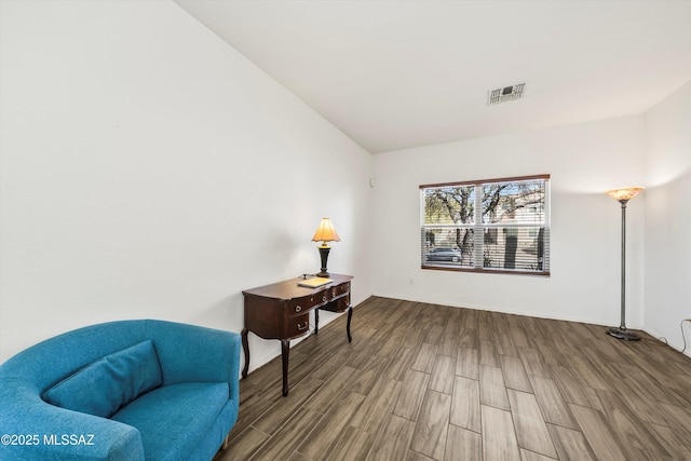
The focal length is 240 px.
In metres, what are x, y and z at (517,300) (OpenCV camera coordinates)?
(2.57, 1.05, 3.64)

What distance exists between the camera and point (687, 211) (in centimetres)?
247

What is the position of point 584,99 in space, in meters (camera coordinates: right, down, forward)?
(2.67, -1.46, 2.72)

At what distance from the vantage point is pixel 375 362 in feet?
7.73

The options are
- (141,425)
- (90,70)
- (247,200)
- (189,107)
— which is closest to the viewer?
(141,425)

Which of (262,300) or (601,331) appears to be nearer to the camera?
(262,300)

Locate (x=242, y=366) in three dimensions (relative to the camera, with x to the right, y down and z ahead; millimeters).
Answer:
(-892, 1177, 2109)

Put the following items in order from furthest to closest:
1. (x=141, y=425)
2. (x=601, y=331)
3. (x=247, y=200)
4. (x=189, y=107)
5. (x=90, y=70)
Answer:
(x=601, y=331) > (x=247, y=200) > (x=189, y=107) > (x=90, y=70) > (x=141, y=425)

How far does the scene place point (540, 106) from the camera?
2.87m

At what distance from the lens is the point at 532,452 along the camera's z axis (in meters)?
1.40

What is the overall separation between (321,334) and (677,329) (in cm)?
379

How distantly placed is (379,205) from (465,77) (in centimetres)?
257

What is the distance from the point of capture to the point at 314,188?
3037 mm

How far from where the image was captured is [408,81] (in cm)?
243

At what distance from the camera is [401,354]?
98.2 inches

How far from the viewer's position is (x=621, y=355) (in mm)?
2432

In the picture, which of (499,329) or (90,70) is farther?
(499,329)

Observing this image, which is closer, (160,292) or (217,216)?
(160,292)

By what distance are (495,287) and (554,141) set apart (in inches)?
88.9

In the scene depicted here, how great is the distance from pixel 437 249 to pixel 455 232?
41 centimetres

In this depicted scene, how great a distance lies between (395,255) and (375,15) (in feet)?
11.5

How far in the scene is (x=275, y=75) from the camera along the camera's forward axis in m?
2.37

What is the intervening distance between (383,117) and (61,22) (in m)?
2.79
